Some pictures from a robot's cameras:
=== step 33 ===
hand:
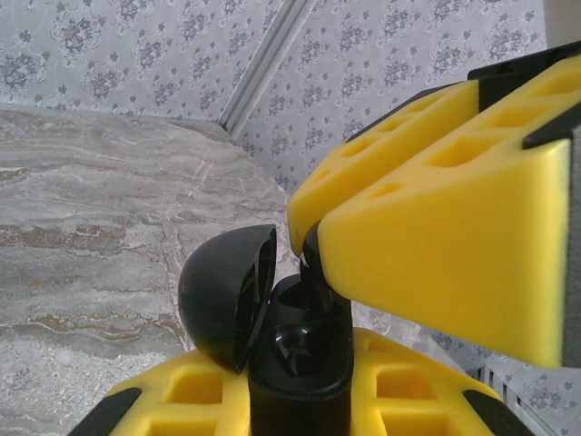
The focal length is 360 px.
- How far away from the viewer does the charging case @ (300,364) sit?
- Roughly 73 millimetres.
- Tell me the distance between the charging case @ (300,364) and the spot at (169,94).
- Roughly 683 millimetres.
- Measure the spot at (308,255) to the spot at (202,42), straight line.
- Roughly 660 millimetres.
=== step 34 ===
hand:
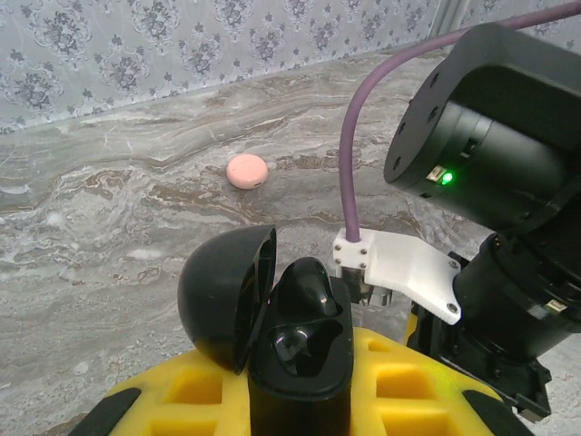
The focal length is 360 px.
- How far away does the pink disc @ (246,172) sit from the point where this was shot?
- Roughly 420 millimetres.
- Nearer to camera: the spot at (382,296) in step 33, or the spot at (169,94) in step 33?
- The spot at (382,296) in step 33.
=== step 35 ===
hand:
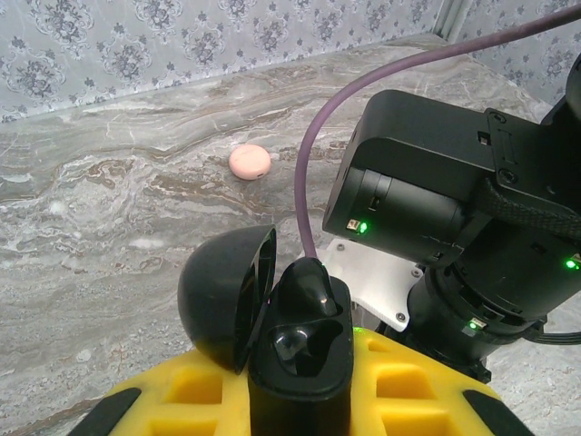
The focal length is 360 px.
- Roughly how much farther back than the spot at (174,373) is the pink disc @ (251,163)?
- Roughly 351 millimetres.
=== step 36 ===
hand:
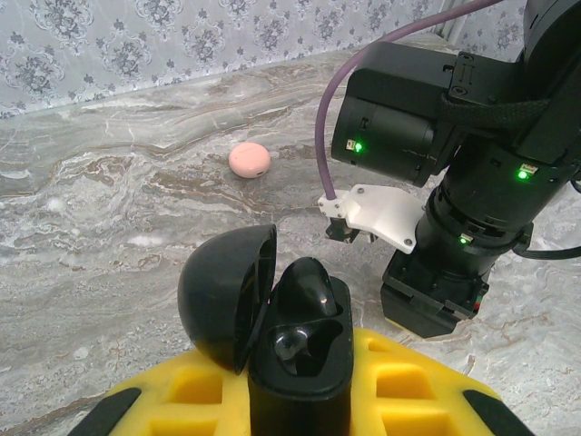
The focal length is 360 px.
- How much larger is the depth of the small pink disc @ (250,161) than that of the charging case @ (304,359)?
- Roughly 341 millimetres.
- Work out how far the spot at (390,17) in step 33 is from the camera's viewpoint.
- Roughly 639 millimetres.
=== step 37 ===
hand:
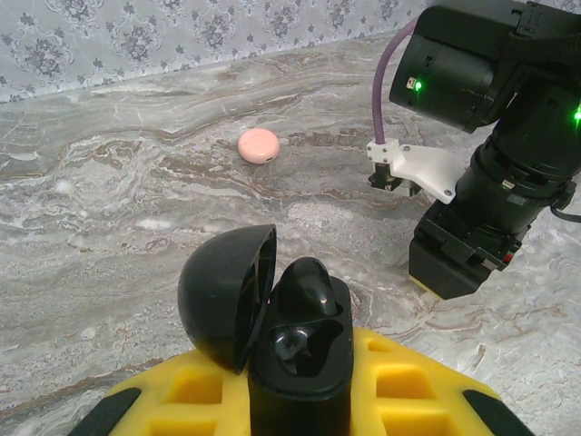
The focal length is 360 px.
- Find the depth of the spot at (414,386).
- Roughly 69 millimetres.
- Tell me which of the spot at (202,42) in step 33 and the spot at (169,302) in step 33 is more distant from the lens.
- The spot at (202,42) in step 33.
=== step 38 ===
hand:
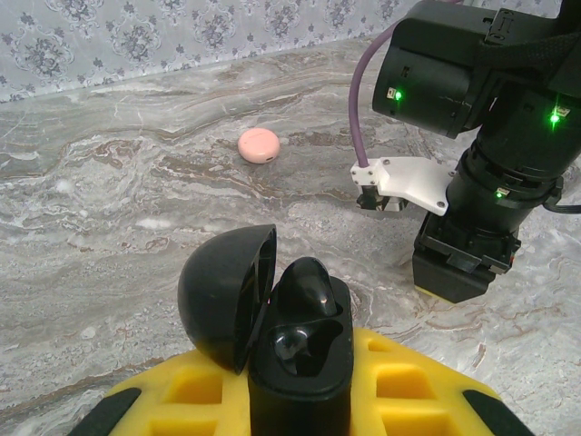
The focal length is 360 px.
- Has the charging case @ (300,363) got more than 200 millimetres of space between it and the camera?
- No.
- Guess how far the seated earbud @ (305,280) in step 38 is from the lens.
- Roughly 86 millimetres.
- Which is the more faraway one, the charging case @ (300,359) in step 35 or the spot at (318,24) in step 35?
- The spot at (318,24) in step 35.
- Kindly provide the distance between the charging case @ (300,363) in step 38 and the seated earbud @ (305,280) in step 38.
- Roughly 20 millimetres.
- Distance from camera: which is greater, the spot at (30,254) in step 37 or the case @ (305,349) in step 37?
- The spot at (30,254) in step 37.
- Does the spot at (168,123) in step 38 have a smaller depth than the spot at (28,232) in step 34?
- No.
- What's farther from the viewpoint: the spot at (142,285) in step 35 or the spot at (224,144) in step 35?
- The spot at (224,144) in step 35.
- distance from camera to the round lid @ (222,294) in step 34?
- Roughly 63 millimetres.
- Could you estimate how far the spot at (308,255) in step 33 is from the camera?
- Roughly 79 millimetres.
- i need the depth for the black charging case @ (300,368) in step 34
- Roughly 73 millimetres.
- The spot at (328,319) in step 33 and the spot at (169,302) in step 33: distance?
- Roughly 324 millimetres.
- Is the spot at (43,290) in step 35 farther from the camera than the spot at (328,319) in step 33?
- Yes.
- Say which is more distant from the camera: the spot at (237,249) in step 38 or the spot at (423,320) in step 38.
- The spot at (423,320) in step 38.
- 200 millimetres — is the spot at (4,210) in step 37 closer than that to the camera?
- No.
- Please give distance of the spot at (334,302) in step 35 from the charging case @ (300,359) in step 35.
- Roughly 18 millimetres.
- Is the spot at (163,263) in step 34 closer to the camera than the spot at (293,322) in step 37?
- No.
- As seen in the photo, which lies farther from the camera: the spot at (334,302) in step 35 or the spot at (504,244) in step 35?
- The spot at (504,244) in step 35.
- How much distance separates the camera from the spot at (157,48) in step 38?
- Roughly 517 millimetres.
